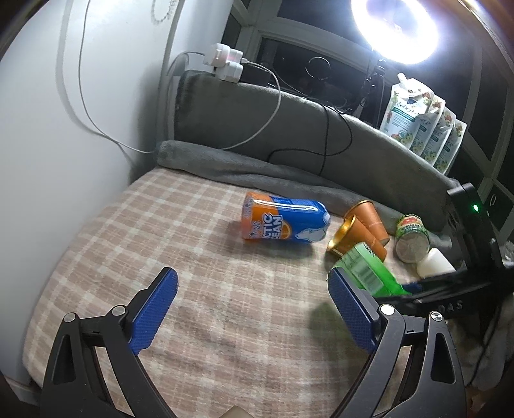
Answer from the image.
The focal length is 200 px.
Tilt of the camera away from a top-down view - 56 degrees
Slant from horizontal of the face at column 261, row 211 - 42 degrees
